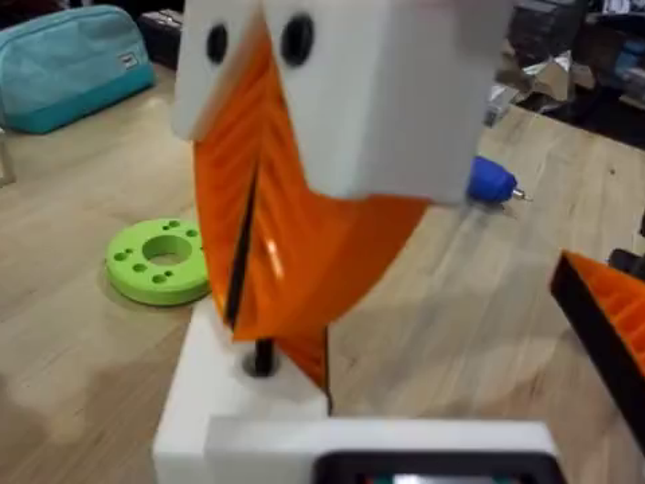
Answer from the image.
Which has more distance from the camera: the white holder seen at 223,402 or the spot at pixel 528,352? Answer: My answer is the spot at pixel 528,352.
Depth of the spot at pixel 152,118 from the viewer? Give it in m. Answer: It's 0.601 metres away.
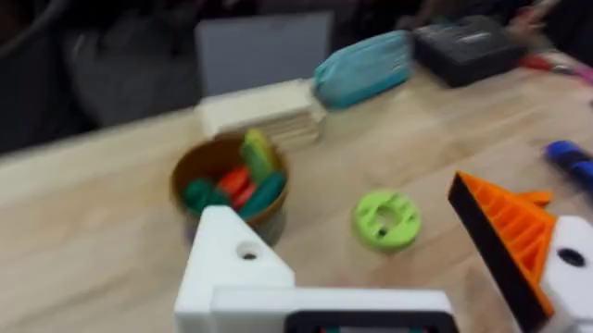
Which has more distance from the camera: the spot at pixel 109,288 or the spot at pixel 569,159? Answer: My answer is the spot at pixel 569,159.
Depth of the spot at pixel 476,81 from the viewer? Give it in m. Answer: It's 0.740 metres away.
